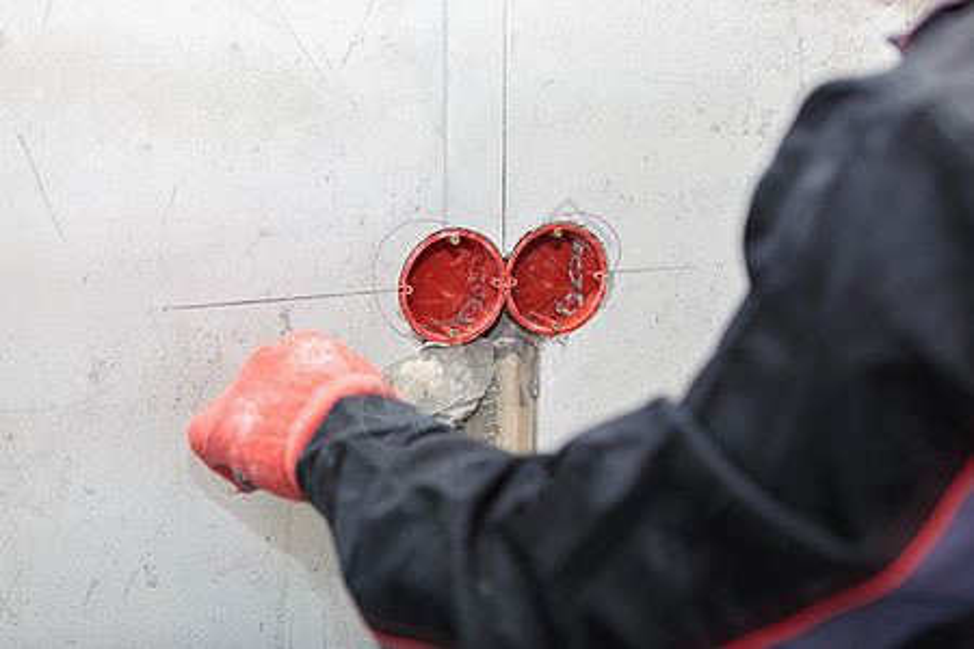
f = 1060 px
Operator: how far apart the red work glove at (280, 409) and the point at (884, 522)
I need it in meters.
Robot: 0.35 m
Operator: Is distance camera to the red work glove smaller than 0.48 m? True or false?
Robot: false
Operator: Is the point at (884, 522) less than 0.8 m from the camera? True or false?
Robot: true
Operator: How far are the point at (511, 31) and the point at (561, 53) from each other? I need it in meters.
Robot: 0.04 m
